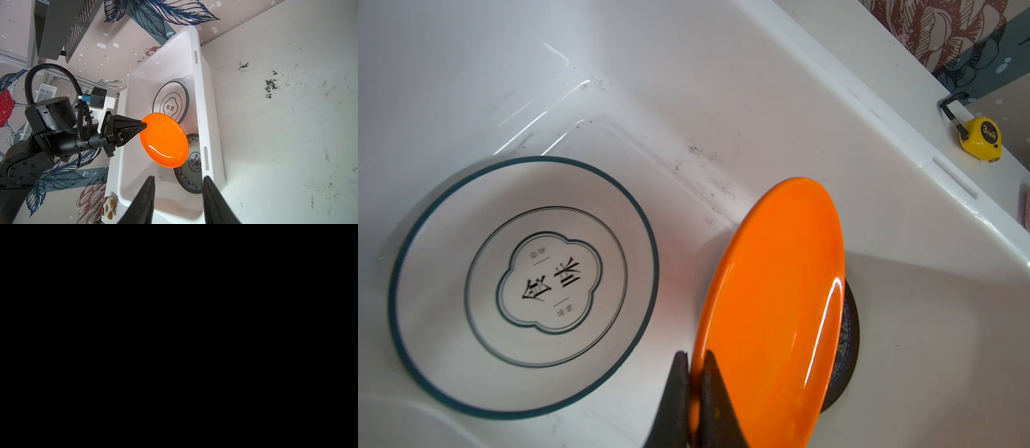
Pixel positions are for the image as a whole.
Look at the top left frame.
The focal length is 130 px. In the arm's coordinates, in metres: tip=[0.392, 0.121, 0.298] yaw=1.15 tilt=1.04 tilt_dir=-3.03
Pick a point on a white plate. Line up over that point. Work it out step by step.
White plate: pixel (170, 104)
Going straight down, the gripper lands at: (255, 167)
Offset right in the image: about -0.247 m
Offset up in the image: about 0.210 m
Image right, in the arm's axes = (cos(yaw), sin(yaw)) = (cos(1.15), sin(1.15)) = (0.408, 0.913)
Image up, in the arm's axes = (-sin(yaw), cos(yaw)) = (-0.913, 0.408)
Move = offset right * image right + offset up * image up = -0.247 * (0.408, 0.913) + 0.210 * (-0.913, 0.408) = (-0.293, -0.140) m
Target = tip + move = (0.392, 0.121) + (-0.293, -0.140) = (0.099, -0.019) m
Length of the move = sqrt((-0.293)^2 + (-0.140)^2) = 0.325 m
Lined up before moving (within 0.02 m)? 0.325 >= 0.02, so no
